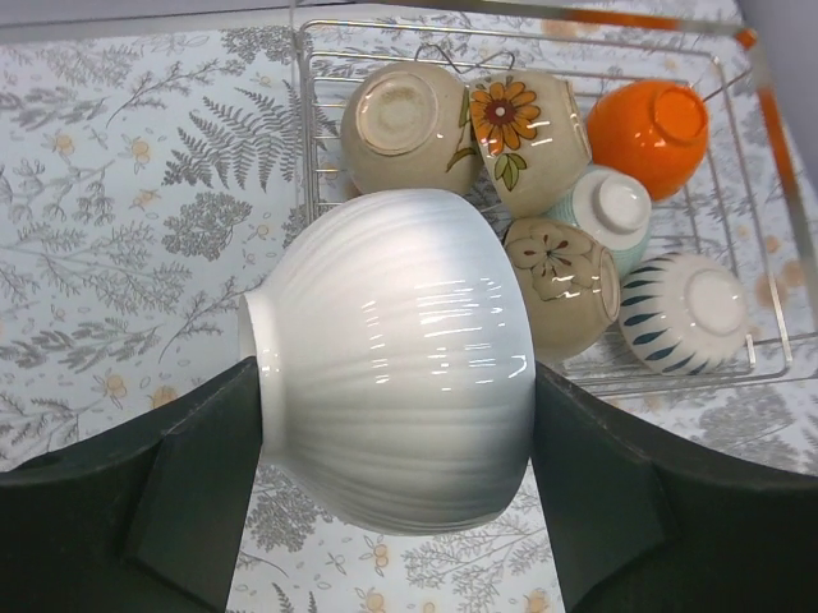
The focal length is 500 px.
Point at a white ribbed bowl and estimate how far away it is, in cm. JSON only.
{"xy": [391, 358], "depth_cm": 12.6}
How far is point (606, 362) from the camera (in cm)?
46.0
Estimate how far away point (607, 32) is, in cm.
54.5
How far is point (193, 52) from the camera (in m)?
0.441
